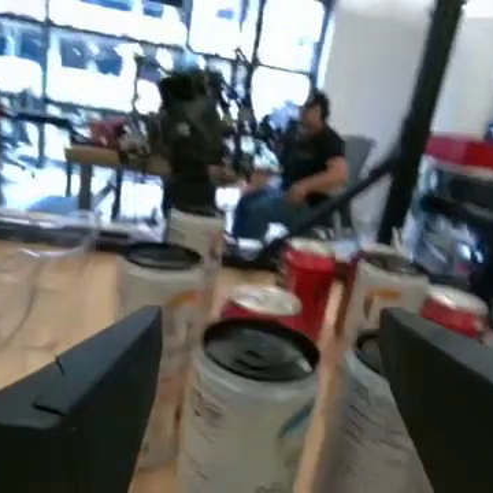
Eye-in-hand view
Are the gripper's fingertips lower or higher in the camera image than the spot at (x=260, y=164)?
In the camera image, the gripper's fingertips appear lower than the spot at (x=260, y=164).
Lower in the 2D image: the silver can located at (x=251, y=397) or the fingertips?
The silver can located at (x=251, y=397) is lower in the 2D image.
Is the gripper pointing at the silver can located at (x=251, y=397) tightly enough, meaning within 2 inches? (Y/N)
N
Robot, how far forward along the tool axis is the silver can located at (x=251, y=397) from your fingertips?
Looks like 6.5 centimeters.
